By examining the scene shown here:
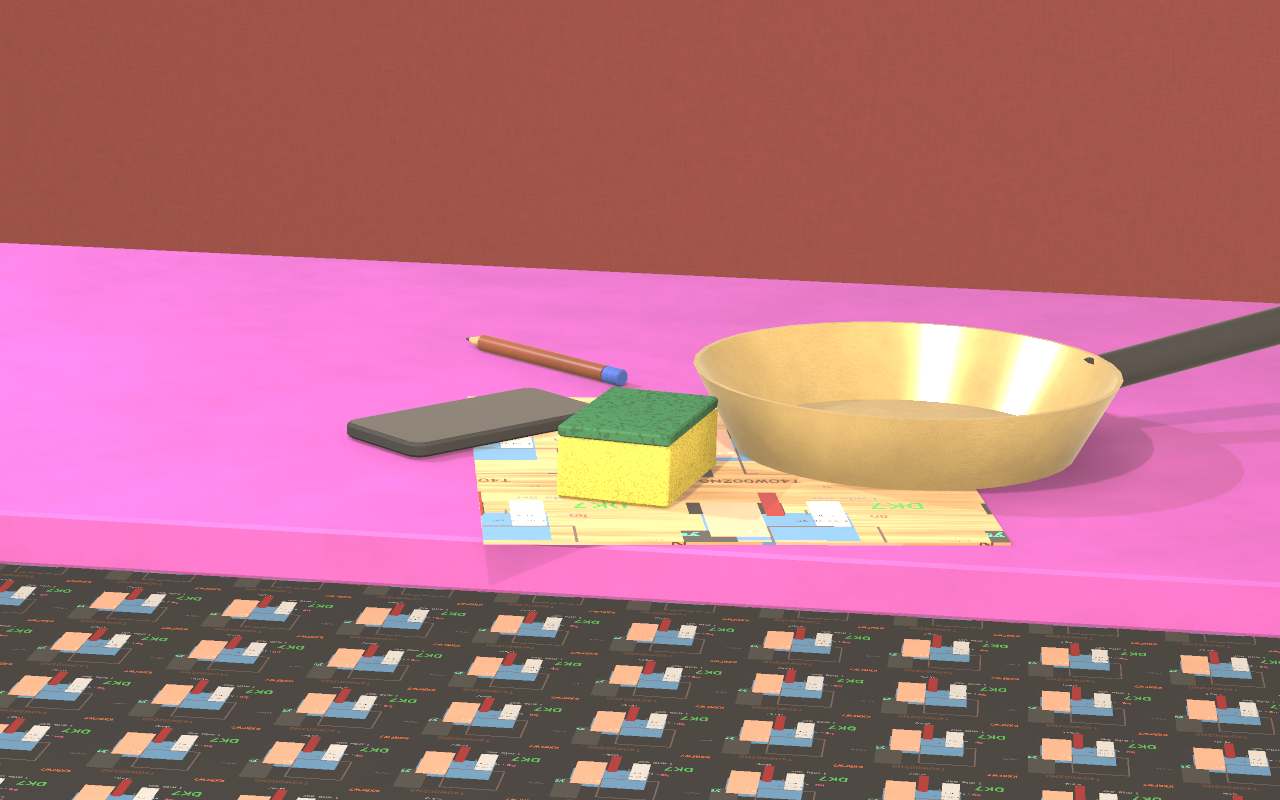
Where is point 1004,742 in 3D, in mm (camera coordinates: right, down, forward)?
(438, 411, 3954)

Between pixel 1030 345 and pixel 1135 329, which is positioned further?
pixel 1135 329

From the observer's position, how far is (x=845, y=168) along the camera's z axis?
181.05 inches

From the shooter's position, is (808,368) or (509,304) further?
(509,304)

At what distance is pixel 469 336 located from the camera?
2.105 meters

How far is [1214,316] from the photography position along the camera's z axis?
2.220 meters

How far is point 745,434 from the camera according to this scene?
5.903 ft

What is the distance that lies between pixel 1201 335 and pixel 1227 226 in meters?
2.553

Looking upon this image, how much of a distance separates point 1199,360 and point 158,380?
0.615 metres

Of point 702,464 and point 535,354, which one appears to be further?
point 535,354

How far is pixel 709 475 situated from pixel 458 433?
0.479ft

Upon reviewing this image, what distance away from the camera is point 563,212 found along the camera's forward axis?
4785 millimetres

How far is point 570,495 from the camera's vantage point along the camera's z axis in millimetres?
1725

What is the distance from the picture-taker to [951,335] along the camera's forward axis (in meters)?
1.950

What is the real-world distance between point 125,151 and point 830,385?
3266mm

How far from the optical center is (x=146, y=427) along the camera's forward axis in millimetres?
1859

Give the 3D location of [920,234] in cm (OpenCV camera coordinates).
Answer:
(39.0, -23.0, 457.6)
